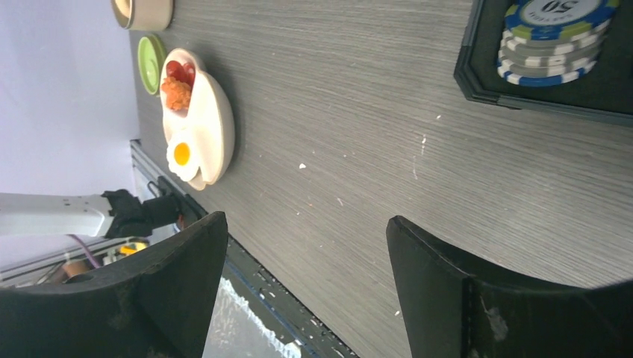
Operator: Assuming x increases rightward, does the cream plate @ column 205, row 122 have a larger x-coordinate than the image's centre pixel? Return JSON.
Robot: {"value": "no"}
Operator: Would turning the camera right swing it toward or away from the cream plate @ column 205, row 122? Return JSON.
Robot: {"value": "away from"}
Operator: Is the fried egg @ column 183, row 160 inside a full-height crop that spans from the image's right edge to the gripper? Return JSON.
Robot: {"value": "no"}
